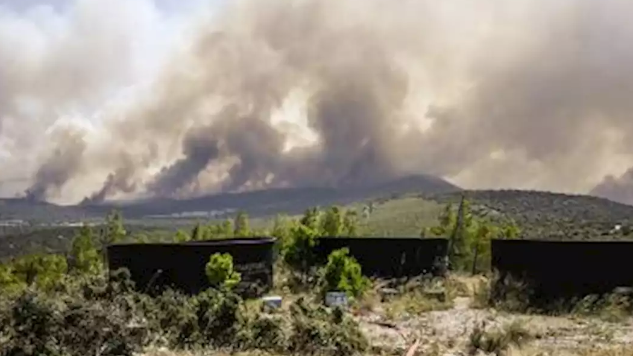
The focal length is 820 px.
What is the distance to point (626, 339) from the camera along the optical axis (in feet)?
57.7

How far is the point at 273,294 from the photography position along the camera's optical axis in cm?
2906

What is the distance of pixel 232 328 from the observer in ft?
54.4

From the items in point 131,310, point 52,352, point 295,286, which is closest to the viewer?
point 52,352

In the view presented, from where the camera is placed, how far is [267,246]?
29701 mm

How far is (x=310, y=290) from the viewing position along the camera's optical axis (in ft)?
98.1

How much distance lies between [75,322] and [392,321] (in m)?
11.0

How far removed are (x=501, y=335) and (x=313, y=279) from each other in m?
15.5

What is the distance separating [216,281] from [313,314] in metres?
8.39

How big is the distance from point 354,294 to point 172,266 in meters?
5.92

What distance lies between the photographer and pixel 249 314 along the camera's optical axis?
17.8 meters

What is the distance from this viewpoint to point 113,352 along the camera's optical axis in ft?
37.0

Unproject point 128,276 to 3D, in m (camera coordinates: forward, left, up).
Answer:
(24.32, 5.60, -2.91)

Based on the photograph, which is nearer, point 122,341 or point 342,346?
point 122,341

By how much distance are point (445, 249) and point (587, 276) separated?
29.1 ft

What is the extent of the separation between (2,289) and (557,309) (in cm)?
1874

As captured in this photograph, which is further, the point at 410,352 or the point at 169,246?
the point at 169,246

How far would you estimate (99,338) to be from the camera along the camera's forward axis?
1167cm

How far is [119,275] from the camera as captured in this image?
80.8 ft

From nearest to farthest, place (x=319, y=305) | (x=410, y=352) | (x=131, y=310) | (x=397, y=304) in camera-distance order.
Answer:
(x=410, y=352), (x=131, y=310), (x=319, y=305), (x=397, y=304)

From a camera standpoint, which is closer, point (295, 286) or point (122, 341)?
point (122, 341)

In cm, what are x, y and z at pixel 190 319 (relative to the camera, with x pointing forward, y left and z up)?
(1709, 264, -295)

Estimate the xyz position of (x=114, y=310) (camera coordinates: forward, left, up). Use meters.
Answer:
(13.03, 3.22, -2.11)
